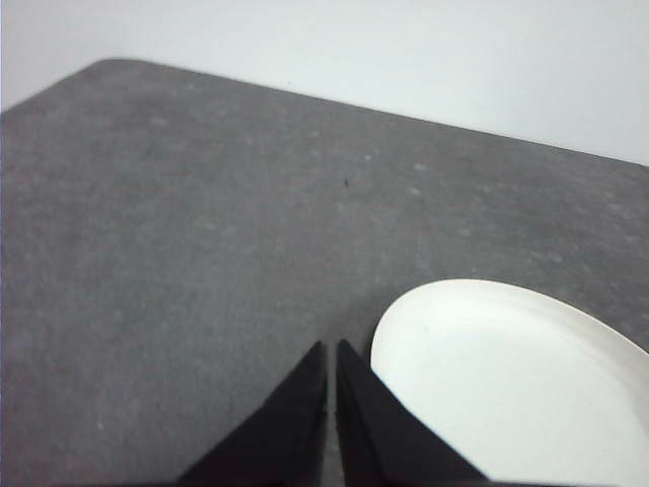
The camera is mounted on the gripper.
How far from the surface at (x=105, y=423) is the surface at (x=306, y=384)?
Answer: 16.0 centimeters
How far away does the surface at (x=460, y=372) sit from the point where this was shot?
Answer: 28.7 centimeters
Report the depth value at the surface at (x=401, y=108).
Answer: 71.4 centimeters
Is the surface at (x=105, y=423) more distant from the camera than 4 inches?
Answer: Yes
